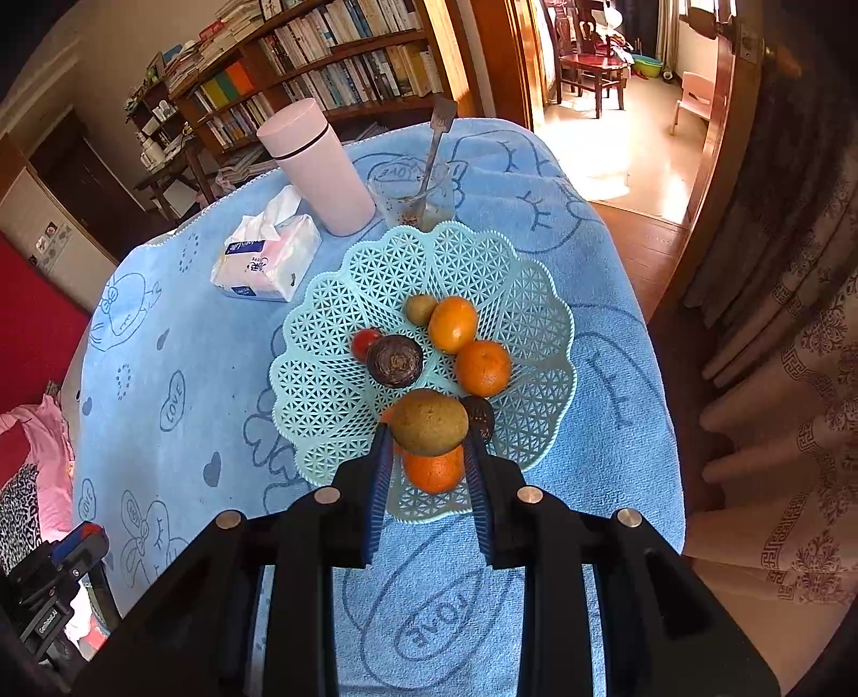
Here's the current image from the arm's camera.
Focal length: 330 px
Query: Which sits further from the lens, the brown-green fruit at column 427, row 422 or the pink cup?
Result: the pink cup
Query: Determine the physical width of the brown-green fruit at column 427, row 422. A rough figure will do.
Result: 3 cm
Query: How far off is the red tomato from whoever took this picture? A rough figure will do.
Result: 26 cm
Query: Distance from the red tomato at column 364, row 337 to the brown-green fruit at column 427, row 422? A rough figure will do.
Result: 16 cm
